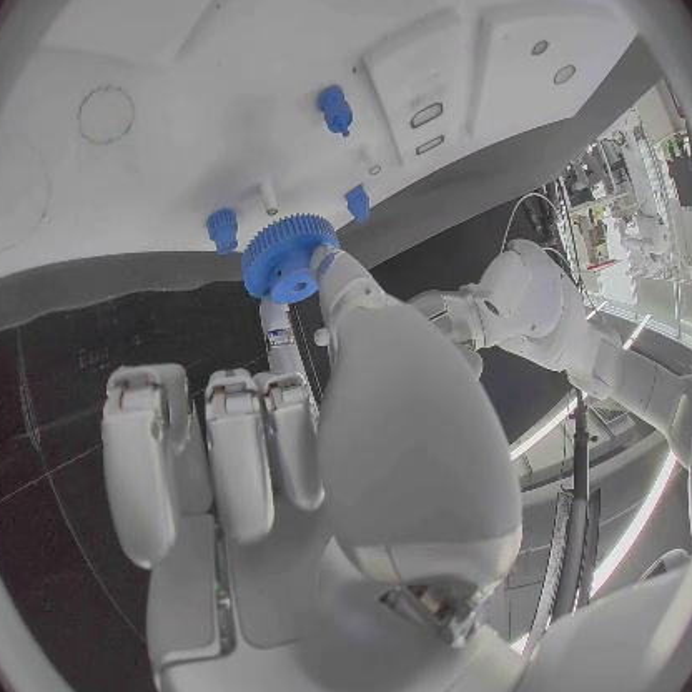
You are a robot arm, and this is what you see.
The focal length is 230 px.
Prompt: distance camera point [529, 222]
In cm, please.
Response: 59.3

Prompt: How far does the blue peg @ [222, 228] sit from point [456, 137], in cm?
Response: 19.9

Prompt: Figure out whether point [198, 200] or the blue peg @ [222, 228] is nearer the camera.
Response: point [198, 200]

